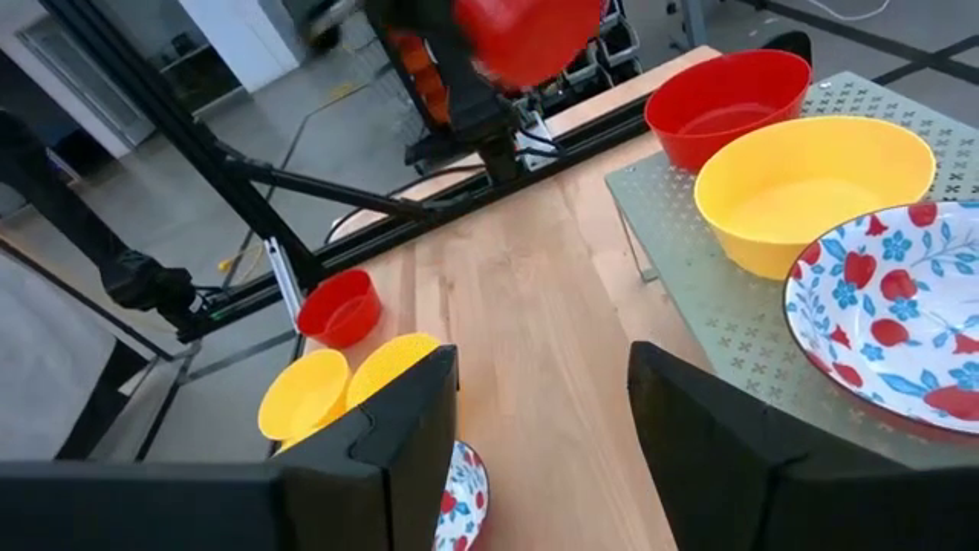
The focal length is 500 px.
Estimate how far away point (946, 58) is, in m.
1.805
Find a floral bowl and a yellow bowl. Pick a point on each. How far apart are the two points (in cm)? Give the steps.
Floral bowl: at (881, 282), depth ≈ 24.5 cm
Yellow bowl: at (303, 403), depth ≈ 58.2 cm
Difference in the image plane ≈ 43.7 cm
Depth difference = 58.2 - 24.5 = 33.7 cm
Straight-line distance = √(difference in the image plane² + depth difference²) = √(43.7² + 33.7²) = 55.2 cm
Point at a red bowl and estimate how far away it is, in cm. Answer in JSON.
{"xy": [338, 319], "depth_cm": 70.4}
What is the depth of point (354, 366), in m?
0.635
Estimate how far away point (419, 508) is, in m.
0.074
